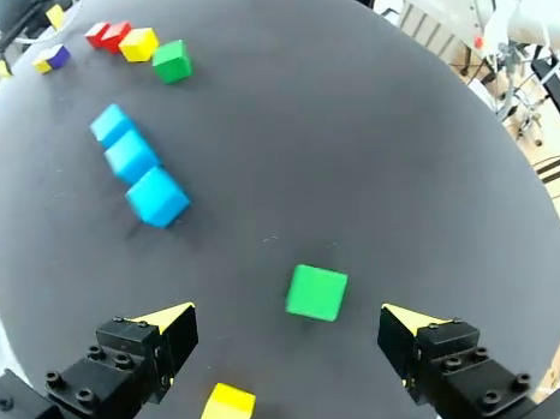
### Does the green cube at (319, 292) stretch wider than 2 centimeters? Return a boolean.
True

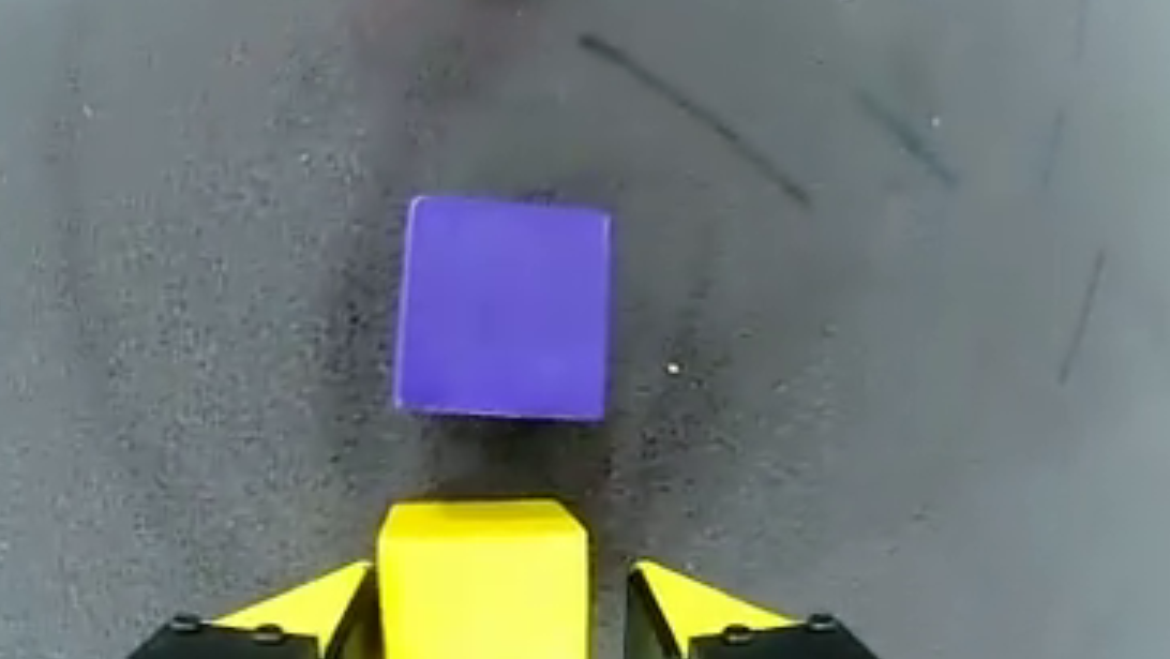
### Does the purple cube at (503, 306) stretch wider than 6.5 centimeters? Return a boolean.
False

